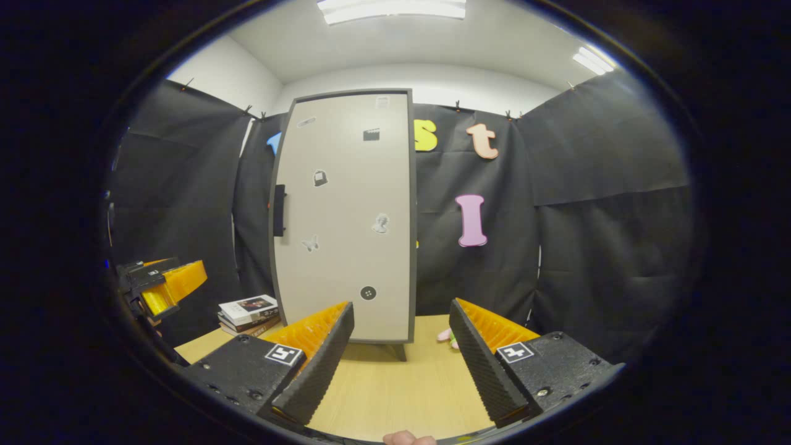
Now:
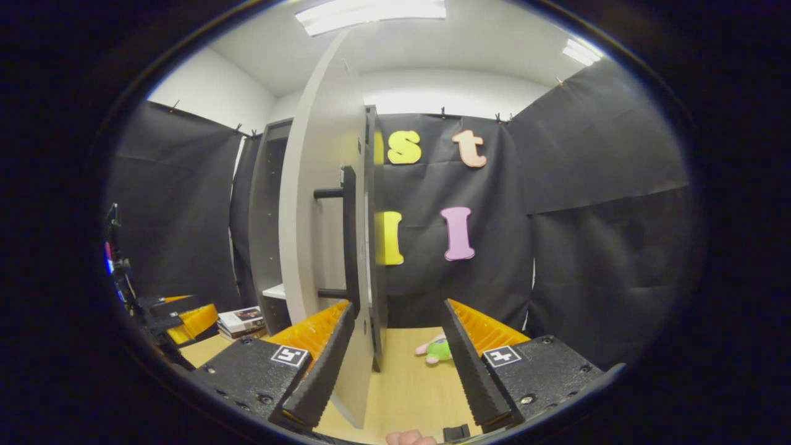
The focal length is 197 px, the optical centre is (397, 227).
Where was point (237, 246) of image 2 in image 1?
[242, 226]
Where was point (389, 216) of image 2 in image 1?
hidden
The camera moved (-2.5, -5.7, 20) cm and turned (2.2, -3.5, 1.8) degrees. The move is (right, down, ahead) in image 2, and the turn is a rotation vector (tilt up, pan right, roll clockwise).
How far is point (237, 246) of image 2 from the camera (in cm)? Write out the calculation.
In image 1: (242, 226)
Lens distortion: too large to triangulate
Depth by eye ≈ 87.1 cm
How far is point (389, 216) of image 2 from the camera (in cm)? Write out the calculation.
In image 1: hidden, so can't triangulate
Depth by eye ≈ 95.6 cm
